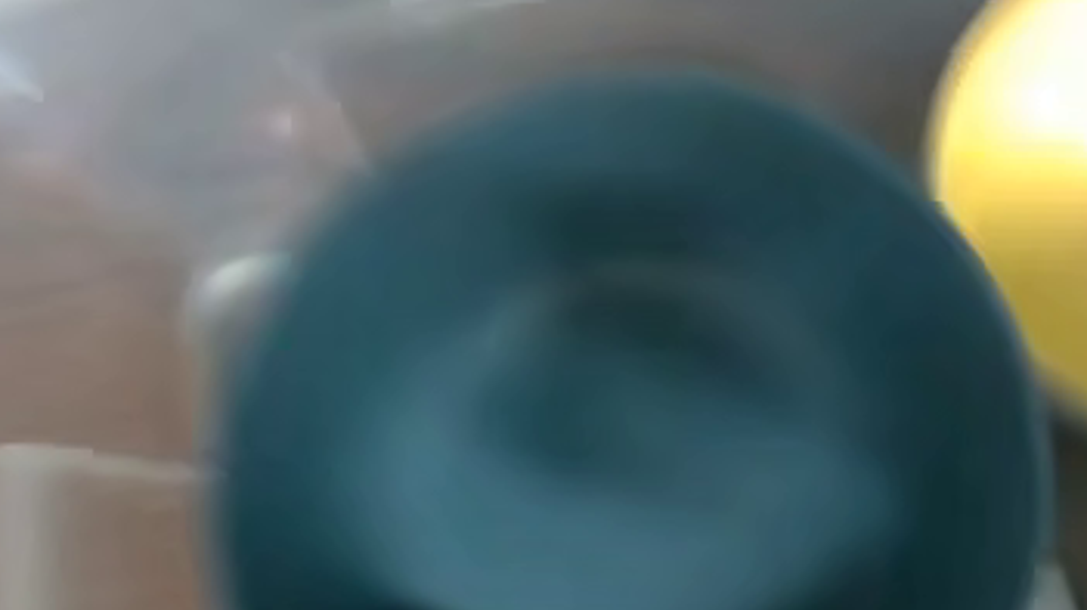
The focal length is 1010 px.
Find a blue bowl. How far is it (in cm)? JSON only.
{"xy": [630, 472], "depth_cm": 25.8}
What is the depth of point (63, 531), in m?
0.343
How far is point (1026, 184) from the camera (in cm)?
25.1
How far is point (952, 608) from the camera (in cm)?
20.8
